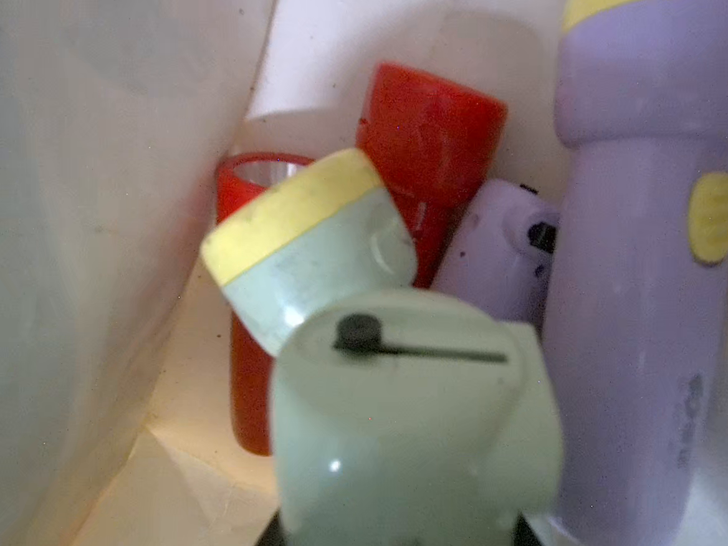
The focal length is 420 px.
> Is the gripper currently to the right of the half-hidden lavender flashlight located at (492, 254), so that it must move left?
nope
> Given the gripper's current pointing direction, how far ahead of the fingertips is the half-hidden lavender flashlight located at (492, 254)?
2.0 inches more.
